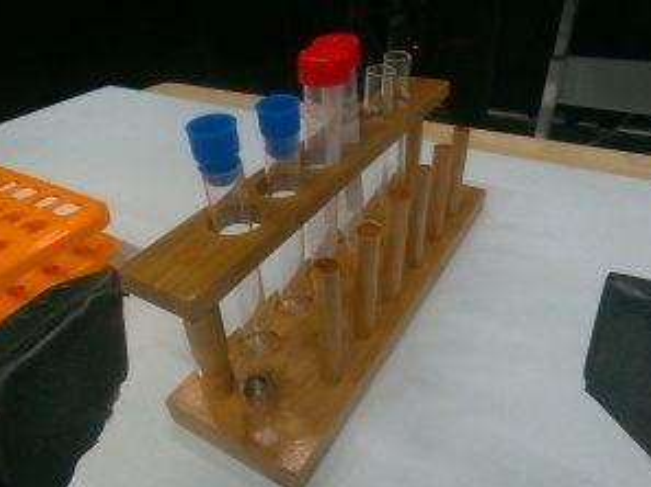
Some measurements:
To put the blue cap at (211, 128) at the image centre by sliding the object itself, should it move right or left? Right
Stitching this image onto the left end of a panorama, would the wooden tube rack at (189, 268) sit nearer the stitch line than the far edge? No
